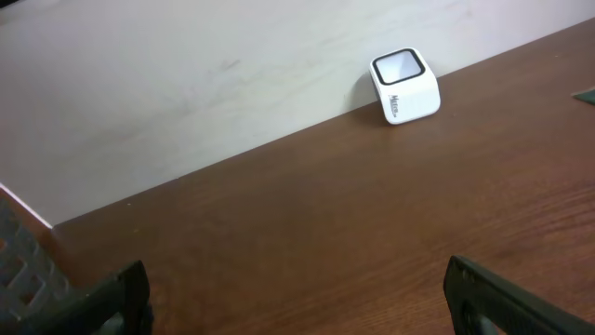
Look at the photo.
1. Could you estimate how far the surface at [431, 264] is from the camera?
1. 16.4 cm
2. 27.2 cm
2
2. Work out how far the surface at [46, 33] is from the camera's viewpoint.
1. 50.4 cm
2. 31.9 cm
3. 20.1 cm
1
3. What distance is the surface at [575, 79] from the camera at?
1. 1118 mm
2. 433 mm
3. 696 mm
2
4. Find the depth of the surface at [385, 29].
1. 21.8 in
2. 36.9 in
1
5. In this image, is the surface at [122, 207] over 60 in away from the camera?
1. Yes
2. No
2
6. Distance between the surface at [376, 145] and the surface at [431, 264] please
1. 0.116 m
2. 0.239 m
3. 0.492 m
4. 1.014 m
2
